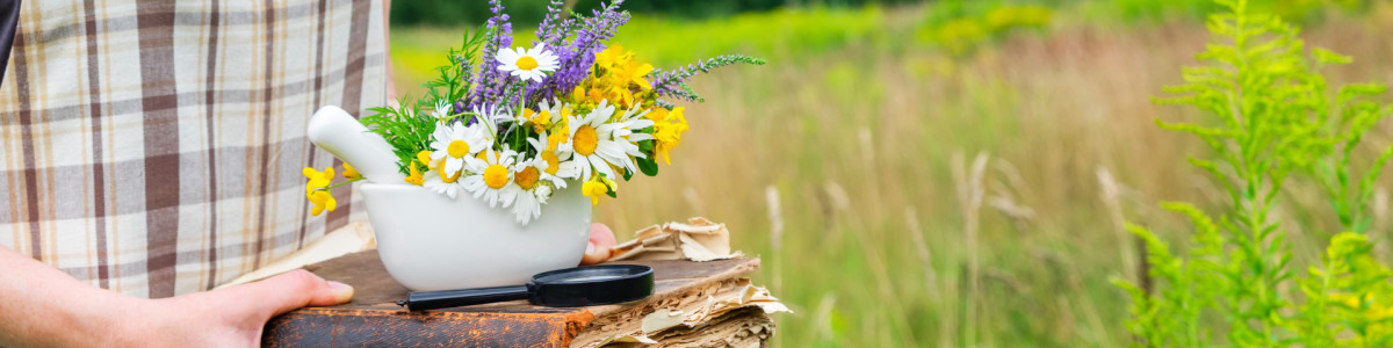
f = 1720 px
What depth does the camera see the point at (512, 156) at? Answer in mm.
1102 mm

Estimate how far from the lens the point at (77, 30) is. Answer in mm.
1218 mm

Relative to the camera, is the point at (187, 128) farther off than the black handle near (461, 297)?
yes

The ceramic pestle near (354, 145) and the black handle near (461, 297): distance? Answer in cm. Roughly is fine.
13 cm

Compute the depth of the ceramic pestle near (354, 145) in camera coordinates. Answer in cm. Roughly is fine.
113 cm

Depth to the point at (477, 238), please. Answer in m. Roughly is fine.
1.12 m

